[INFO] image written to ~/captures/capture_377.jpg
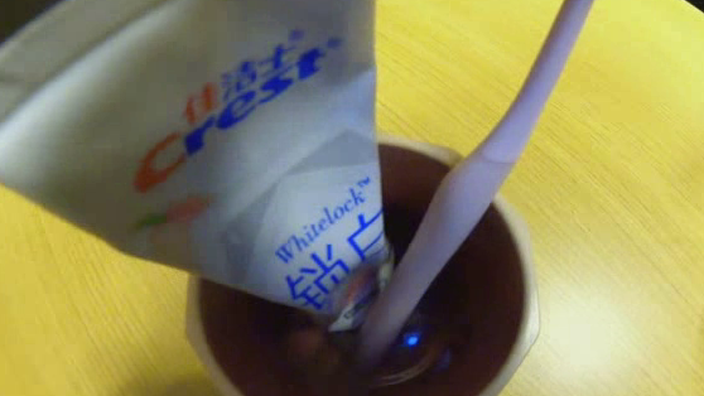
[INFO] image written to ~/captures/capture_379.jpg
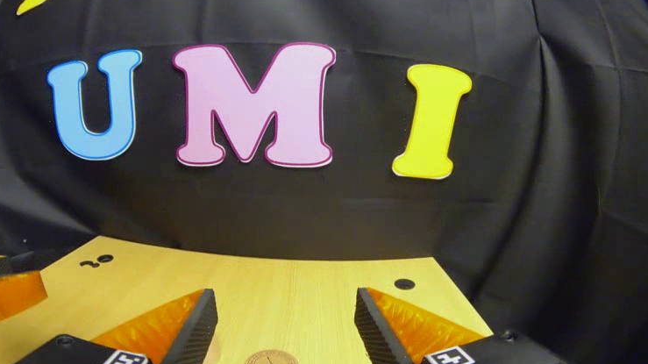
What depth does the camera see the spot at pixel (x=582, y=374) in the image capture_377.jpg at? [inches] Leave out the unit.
6.2

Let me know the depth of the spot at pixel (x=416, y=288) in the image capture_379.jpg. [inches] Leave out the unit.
24.7

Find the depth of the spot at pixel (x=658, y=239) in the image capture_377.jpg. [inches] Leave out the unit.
7.2

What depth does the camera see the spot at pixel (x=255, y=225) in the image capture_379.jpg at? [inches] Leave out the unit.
28.1

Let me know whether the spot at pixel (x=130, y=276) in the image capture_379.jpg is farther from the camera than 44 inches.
No.

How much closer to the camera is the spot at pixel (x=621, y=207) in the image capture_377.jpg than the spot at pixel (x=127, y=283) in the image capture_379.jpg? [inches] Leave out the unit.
13.9

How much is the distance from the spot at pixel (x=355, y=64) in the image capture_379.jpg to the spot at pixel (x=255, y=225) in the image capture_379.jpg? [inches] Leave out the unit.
20.2

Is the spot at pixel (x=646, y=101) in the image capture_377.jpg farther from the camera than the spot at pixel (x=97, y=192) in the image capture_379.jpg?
No.

